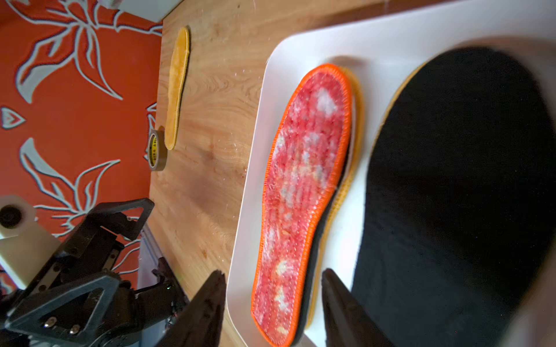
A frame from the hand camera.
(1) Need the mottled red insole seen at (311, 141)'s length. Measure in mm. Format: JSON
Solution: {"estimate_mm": 243}
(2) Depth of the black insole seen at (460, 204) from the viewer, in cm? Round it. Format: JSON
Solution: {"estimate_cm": 10}
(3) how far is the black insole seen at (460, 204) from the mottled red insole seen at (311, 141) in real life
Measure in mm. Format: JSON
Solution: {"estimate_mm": 98}
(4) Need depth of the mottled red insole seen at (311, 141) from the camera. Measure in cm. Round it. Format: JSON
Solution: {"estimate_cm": 16}
